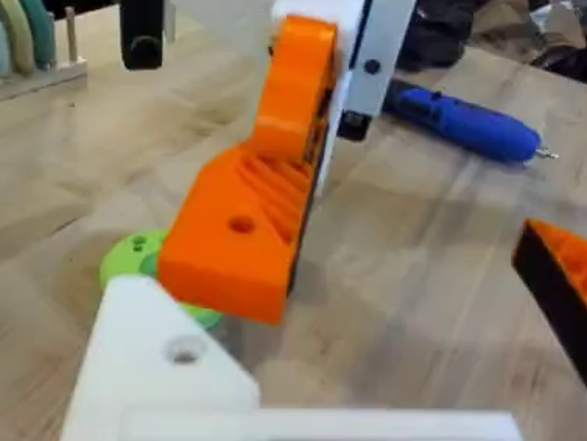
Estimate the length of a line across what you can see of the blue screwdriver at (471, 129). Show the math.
Real span ≈ 4.6 cm
Opposite edges: (465, 148), (479, 106)
Span in pixels = √((479 - 465)² + (148 - 106)²) = 44 px
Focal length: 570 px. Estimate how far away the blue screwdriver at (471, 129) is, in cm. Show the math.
Distance = focal length · real span / span in pixels = 570 · 4.6 / 44 = 59.6 cm
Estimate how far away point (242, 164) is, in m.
0.188
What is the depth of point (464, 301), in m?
0.426
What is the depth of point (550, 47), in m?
1.540
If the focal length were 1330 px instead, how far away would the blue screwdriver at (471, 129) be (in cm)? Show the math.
Distance = focal length · real span / span in pixels = 1330 · 4.6 / 44 = 139.0 cm
